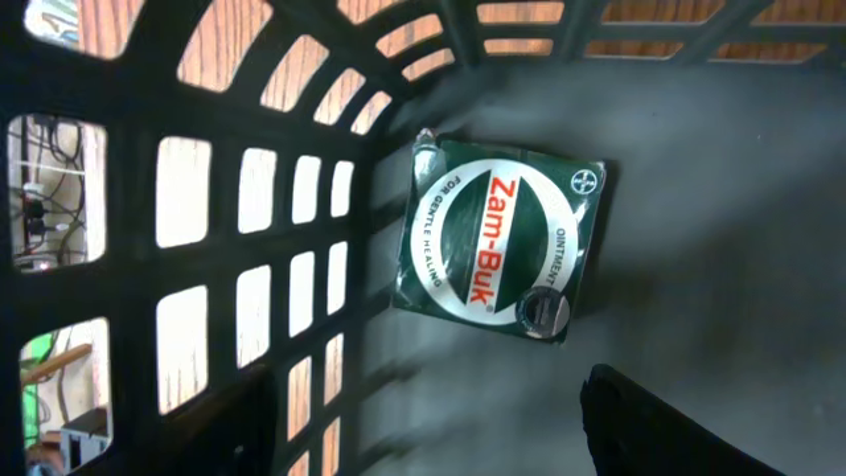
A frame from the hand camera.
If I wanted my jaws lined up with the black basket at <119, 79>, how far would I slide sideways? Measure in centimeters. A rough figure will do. Looks like 5 centimeters left.
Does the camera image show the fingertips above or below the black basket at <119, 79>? The fingertips appear below the black basket at <119, 79> in the camera image.
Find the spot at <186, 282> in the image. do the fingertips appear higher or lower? The fingertips are lower in the image.
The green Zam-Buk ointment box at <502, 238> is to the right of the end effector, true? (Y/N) Y
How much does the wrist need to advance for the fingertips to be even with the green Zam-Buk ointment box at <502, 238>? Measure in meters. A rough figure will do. 0.06 meters along the approach axis.
